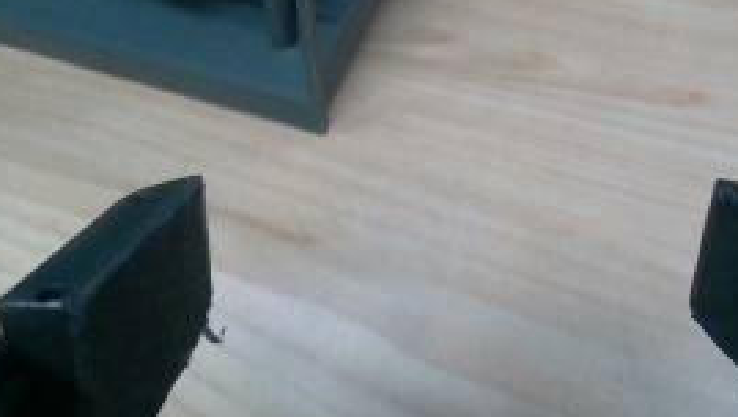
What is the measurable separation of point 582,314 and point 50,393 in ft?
0.369

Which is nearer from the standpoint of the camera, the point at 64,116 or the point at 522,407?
the point at 522,407

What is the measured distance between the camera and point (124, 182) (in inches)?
6.92

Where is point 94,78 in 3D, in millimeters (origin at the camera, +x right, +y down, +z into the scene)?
(-94, -45, 207)

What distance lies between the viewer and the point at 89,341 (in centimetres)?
6.3

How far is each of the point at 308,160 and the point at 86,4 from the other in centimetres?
10.1

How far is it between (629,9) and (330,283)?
5.95 inches

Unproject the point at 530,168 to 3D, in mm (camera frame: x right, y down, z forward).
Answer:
(46, -11, 167)

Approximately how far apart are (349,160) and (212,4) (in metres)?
0.071

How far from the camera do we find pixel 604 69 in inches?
7.51

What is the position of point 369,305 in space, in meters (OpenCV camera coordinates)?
(0.000, 0.023, 0.145)

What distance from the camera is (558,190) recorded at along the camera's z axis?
16.2cm

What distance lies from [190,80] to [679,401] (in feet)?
0.524

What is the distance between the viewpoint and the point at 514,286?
14.5 centimetres

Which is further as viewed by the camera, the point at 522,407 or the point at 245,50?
the point at 245,50

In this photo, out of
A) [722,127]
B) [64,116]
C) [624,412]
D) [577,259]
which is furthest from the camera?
[64,116]

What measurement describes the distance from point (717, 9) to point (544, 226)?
0.399ft

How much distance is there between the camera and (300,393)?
0.436 ft

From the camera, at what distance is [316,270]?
0.152m

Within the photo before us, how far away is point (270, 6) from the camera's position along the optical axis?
17.1 centimetres

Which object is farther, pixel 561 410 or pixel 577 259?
pixel 577 259

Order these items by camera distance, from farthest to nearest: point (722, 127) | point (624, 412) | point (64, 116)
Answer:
point (64, 116) > point (722, 127) > point (624, 412)

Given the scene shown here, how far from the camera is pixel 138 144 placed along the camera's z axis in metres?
0.185
